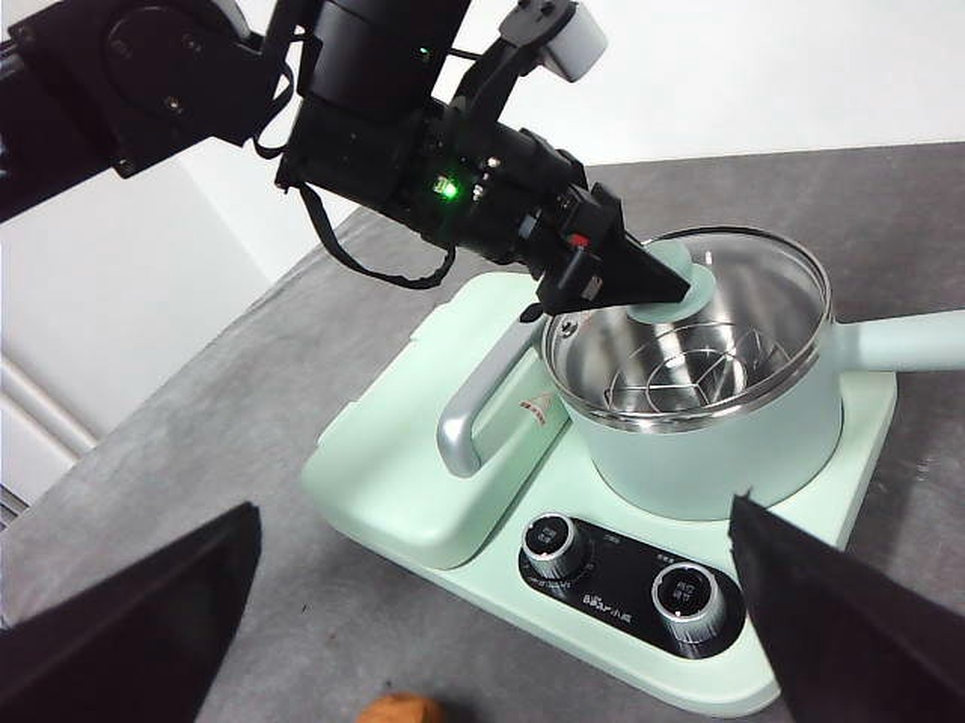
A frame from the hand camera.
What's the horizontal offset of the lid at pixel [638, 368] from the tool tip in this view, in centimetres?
8.4 centimetres to the right
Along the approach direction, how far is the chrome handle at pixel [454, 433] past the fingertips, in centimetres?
Approximately 28.4 centimetres
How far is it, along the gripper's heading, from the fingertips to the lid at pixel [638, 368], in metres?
Approximately 0.265 metres
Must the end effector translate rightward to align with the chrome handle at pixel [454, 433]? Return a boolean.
False
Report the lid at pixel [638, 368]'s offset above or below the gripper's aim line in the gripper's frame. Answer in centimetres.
7.7 centimetres down
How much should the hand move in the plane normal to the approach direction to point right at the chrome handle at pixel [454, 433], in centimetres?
2.6 centimetres to the left / 12.9 centimetres down
